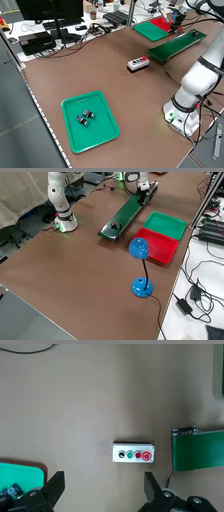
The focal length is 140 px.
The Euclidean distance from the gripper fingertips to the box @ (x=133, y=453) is 0.407 meters.
